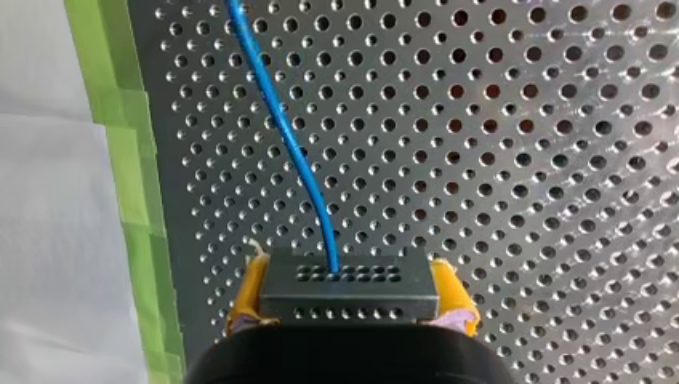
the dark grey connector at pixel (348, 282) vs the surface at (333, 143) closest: dark grey connector at pixel (348, 282)
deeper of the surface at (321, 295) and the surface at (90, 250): surface at (90, 250)
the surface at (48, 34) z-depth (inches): 14
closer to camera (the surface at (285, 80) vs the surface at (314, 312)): surface at (314, 312)
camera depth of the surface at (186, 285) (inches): 16
